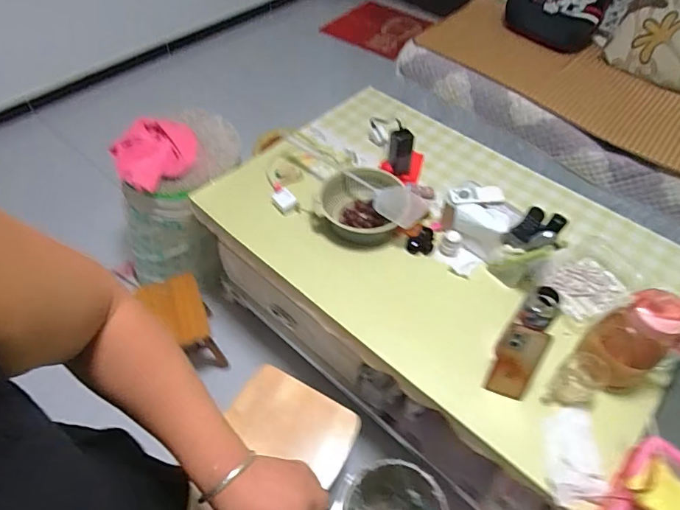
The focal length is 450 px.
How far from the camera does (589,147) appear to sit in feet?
5.223

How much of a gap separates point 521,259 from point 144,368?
0.843 m

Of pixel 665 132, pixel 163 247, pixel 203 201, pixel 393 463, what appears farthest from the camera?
pixel 665 132

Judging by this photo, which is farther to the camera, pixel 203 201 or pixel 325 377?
pixel 325 377

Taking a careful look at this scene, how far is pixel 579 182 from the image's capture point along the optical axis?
1675 mm

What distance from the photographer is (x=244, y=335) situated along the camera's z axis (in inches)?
57.97

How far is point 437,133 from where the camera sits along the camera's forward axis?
4.501ft

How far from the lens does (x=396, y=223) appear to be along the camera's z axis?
1.051 meters

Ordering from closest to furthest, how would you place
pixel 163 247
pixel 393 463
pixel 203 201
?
pixel 393 463, pixel 203 201, pixel 163 247

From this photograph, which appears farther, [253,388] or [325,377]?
[325,377]

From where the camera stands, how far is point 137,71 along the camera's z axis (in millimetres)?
2385

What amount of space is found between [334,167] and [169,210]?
1.532 feet

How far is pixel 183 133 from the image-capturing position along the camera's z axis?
1.245 m

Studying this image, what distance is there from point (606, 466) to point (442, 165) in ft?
2.770

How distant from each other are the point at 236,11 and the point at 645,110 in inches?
80.81

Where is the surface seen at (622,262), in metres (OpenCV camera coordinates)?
(0.692, 0.017, 1.102)

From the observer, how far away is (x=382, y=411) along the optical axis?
4.072ft

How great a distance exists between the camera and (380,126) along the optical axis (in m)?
1.305

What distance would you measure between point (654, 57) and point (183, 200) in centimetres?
194.7

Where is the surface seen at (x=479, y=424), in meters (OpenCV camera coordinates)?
(0.270, 0.329, 0.871)

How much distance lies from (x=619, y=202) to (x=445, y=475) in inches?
45.99

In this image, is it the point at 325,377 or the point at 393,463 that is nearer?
the point at 393,463

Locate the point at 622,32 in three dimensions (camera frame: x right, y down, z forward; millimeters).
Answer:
(1199, -945, 1904)
